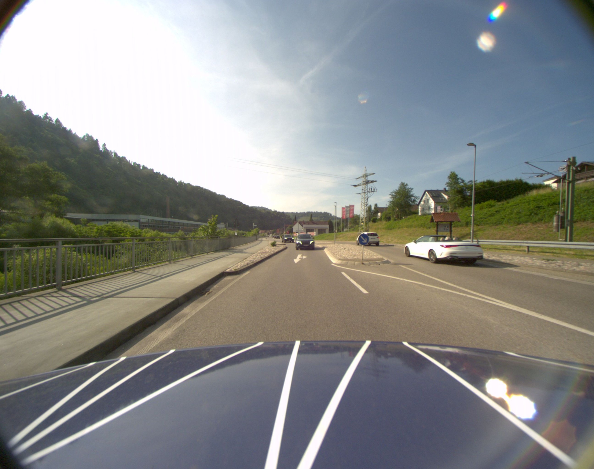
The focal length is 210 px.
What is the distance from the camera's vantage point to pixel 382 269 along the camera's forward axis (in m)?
9.01

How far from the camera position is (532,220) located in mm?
26291

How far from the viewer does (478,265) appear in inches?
322

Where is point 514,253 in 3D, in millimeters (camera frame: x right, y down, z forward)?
(13796, 1035, 13300)

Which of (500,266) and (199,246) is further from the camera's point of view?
(199,246)

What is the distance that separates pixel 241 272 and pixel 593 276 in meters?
12.0

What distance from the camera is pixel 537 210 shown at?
2697cm

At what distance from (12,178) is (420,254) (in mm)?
88476

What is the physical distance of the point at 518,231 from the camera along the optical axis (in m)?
26.1

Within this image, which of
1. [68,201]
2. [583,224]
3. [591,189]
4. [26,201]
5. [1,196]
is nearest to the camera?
[583,224]

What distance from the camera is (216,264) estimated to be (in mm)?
10644

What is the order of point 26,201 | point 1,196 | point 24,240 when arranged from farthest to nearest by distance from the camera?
1. point 26,201
2. point 1,196
3. point 24,240

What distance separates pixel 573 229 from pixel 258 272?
104 ft

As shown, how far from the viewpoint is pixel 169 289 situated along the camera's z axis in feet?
19.2

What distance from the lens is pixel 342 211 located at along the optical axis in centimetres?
5637

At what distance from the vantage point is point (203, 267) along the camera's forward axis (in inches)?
377

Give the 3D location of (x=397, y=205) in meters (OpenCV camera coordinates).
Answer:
(35.94, -11.33, 75.80)

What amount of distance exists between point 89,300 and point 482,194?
6861 cm

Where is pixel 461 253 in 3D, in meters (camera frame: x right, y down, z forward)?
(6.48, 0.67, 8.26)

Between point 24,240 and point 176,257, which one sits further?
point 24,240

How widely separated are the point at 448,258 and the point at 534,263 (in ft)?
12.7

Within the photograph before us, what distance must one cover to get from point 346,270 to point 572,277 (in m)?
7.20

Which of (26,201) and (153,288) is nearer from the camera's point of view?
(153,288)
